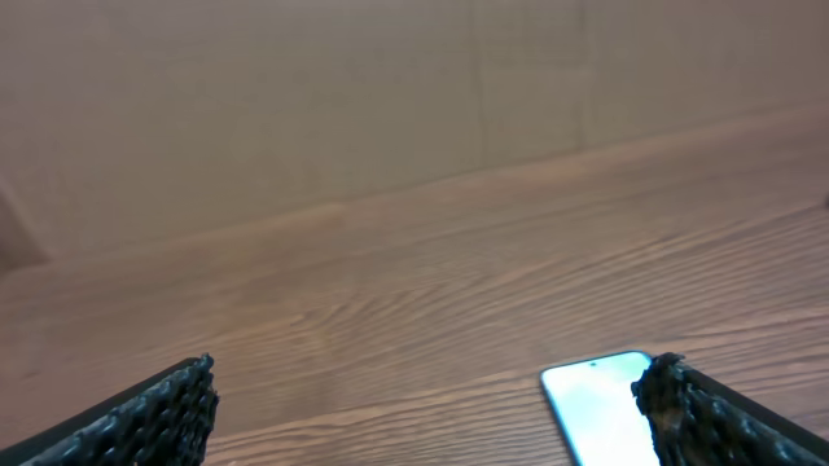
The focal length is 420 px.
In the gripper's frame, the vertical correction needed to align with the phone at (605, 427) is 5.6 in down.
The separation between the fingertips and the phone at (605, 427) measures 8.2 in.
